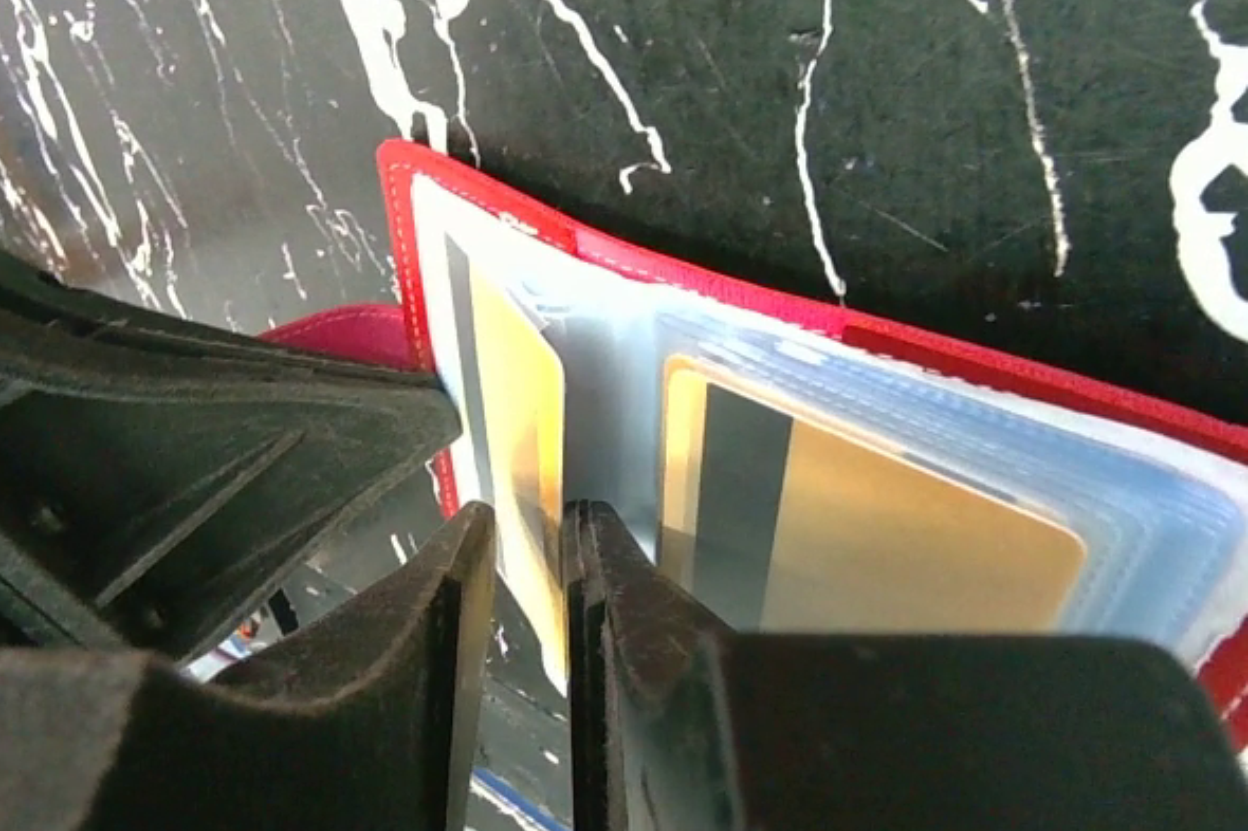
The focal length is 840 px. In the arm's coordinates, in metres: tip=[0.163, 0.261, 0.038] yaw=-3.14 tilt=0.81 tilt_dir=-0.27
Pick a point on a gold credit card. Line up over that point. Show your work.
Gold credit card: pixel (519, 404)
Spot straight below the gripper: (573, 484)
Error right in the picture ≈ -0.017 m
Error up in the picture ≈ 0.009 m
Picture right, in the arm's axes = (cos(yaw), sin(yaw)) = (cos(-3.14), sin(-3.14)) = (-1.000, -0.002)
Picture up, in the arm's axes = (-sin(yaw), cos(yaw)) = (0.002, -1.000)
Move = error right * picture right + error up * picture up = -0.017 * (-1.000, -0.002) + 0.009 * (0.002, -1.000) = (0.017, -0.009) m
Goal = tip + move = (0.163, 0.261) + (0.017, -0.009) = (0.180, 0.252) m
Length of the move = sqrt(0.017^2 + (-0.009)^2) = 0.019 m
Already lined up (within 0.02 m)? 0.019 < 0.02, so yes
